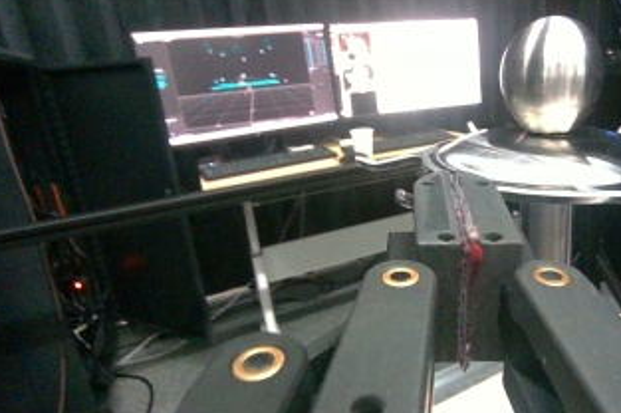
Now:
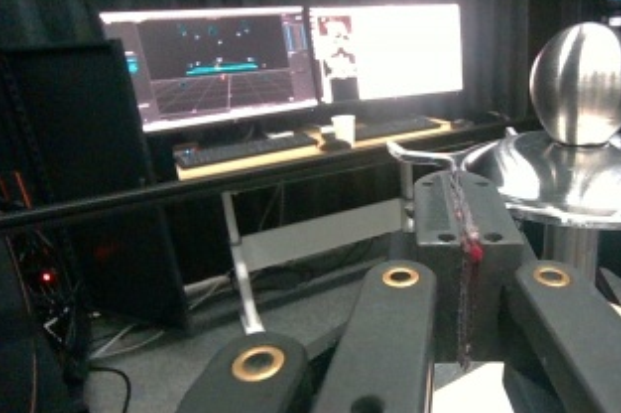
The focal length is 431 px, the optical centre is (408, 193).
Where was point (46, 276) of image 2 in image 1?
[77, 285]
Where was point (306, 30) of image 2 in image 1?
[327, 47]
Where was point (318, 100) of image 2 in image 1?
[338, 114]
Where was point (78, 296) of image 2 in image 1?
[106, 304]
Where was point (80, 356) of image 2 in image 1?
[106, 362]
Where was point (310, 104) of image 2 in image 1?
[330, 118]
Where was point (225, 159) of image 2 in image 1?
[246, 171]
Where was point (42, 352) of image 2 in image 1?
[71, 357]
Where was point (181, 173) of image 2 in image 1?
[205, 185]
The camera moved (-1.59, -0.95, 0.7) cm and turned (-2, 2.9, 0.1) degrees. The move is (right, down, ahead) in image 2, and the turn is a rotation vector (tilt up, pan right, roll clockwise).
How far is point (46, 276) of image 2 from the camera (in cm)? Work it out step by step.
Same point in image 1: (77, 285)
Lens distortion: small
Without the rotation = (77, 285) rotated by (2, -2.9, -0.1) degrees = (44, 273)
Shift in y = 273 − 276 = -3 px, too small to triangulate
Depth ≈ 160.8 cm
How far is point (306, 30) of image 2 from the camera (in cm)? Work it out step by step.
Same point in image 1: (327, 47)
Lens distortion: small
Without the rotation = (327, 47) rotated by (2, -2.9, -0.1) degrees = (303, 28)
Shift in x = 303 − 306 = -3 px, too small to triangulate
Depth ≈ 153.5 cm
